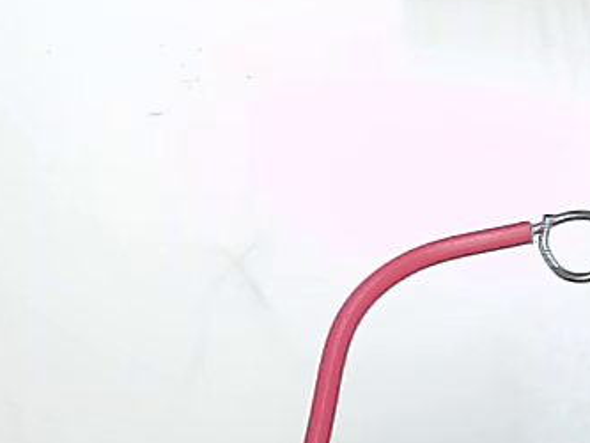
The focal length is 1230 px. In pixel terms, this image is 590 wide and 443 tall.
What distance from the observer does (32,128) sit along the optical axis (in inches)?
10.86

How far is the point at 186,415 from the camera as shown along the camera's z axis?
0.790 ft

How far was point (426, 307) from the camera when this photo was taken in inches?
9.59

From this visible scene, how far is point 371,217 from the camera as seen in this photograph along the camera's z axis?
253mm

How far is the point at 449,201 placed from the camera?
0.828 ft

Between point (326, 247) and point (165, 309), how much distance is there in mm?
36

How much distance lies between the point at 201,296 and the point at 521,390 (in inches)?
2.67

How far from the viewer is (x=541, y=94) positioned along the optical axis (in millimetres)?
261

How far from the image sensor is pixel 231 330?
0.247 metres

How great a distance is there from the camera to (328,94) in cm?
26.8

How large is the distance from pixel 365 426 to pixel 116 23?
0.116 meters

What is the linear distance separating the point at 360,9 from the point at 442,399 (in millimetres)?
94

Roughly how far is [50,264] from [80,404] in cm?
3.3

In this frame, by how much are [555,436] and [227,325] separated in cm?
6.9

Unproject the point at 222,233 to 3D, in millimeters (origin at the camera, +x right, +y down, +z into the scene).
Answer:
(-15, 2, 257)

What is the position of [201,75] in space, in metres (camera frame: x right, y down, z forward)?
(-0.022, -0.033, 0.275)

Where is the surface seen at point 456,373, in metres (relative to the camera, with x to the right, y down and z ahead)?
(0.031, 0.030, 0.237)

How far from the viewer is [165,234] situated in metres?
0.259
